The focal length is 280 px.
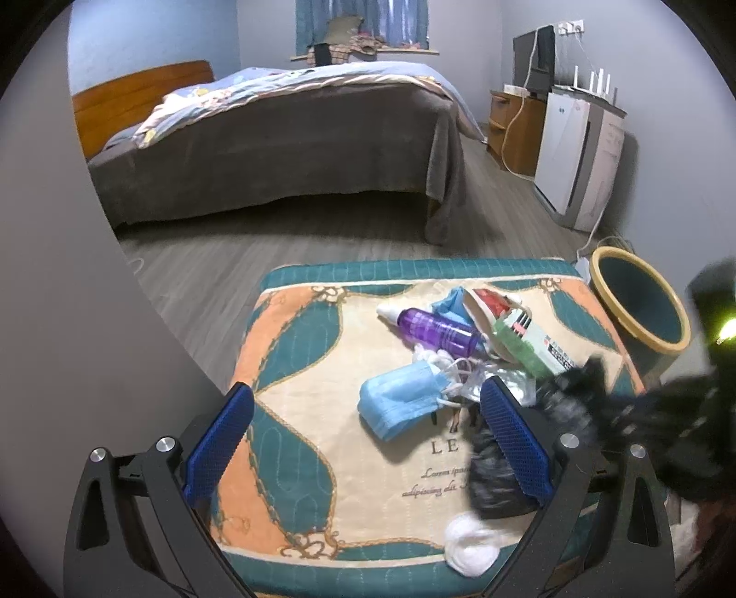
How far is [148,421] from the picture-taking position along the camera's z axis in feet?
0.694

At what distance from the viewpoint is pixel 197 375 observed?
304 millimetres

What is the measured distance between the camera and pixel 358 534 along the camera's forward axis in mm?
178

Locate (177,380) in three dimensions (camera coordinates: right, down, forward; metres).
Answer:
(-0.222, 0.089, 0.268)

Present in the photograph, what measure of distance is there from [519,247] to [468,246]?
0.648 feet

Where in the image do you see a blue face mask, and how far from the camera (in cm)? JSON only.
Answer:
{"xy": [398, 403], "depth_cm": 23.2}

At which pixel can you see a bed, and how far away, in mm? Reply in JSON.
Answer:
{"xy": [285, 152], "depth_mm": 787}

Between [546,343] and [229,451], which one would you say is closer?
[229,451]

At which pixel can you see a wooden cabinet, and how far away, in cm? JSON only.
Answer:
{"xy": [511, 129], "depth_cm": 125.6}

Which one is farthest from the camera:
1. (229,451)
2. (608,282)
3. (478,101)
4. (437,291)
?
(478,101)

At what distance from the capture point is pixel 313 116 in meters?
0.710

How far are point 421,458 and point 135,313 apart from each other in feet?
1.011

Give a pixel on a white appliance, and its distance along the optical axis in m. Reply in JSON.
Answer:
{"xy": [580, 157], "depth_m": 0.760}

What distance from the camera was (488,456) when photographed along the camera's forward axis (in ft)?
0.631

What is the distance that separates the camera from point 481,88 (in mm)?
2251

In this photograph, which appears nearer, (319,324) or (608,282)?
(319,324)

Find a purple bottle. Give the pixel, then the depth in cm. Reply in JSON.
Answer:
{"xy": [435, 332], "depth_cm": 29.2}

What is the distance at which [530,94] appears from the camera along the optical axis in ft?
3.665

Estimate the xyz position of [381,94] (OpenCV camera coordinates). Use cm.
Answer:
(3.5, -59.4, 64.3)

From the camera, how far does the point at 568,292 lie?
358 millimetres

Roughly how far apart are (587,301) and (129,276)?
0.587 metres

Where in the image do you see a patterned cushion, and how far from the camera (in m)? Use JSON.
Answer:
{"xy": [295, 437], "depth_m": 0.243}

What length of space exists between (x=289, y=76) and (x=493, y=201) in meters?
0.981
